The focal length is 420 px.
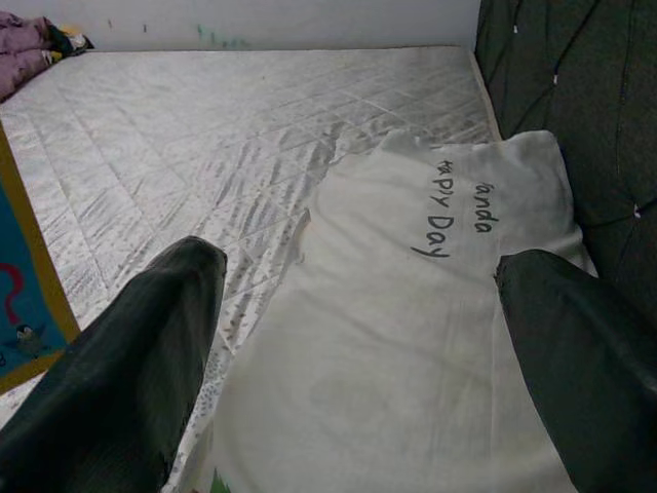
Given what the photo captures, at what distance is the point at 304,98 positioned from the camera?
1010 millimetres

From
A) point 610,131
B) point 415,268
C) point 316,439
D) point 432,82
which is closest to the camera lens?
point 316,439

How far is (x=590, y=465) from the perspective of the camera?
71 millimetres

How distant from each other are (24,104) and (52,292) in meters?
1.112

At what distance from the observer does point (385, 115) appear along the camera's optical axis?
91.8cm

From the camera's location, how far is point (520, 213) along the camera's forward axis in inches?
16.04

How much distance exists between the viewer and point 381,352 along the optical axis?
0.301 m

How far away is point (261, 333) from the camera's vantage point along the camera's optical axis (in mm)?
373

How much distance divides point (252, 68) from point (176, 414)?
1245 mm

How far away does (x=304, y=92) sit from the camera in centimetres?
103.5

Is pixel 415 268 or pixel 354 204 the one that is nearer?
pixel 415 268

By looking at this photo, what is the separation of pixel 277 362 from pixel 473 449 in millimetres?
154

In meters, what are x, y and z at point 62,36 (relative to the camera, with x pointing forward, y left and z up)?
(1.338, 0.861, 0.664)

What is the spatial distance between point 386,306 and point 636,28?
33.2 centimetres

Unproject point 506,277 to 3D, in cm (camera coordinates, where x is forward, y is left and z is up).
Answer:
(10.2, -4.3, -0.8)

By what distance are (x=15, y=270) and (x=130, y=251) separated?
39.0 cm

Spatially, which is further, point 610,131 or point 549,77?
point 549,77

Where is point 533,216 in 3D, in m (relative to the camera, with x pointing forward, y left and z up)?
(0.411, -0.199, 0.027)

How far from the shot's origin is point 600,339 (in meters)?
0.067

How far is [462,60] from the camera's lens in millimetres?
1103

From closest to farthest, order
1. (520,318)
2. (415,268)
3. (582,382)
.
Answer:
(582,382)
(520,318)
(415,268)

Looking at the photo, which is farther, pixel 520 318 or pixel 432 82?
pixel 432 82

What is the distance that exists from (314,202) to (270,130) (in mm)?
422
